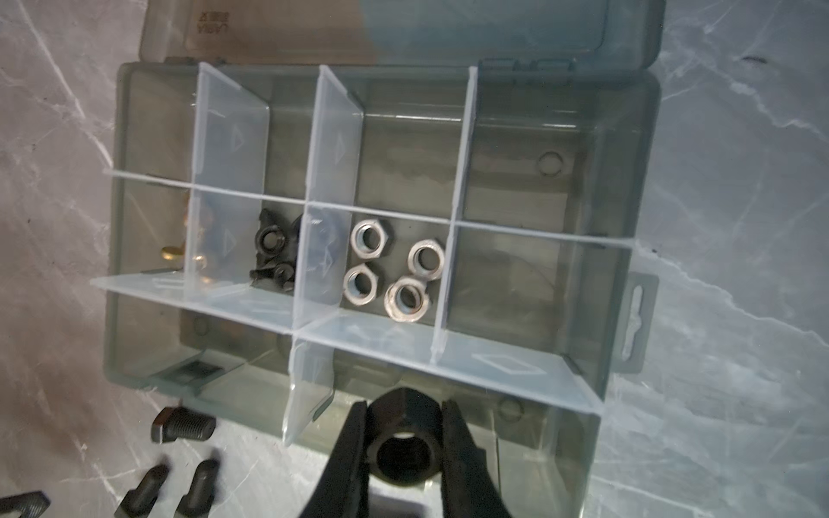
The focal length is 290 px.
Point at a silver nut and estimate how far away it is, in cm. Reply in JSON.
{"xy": [407, 303], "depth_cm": 18.3}
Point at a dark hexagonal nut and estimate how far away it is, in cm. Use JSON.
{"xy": [404, 421], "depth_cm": 7.9}
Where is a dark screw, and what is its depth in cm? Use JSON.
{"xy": [179, 423], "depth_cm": 22.9}
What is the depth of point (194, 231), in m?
0.166
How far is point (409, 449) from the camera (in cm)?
8.7
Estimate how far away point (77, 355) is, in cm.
27.7
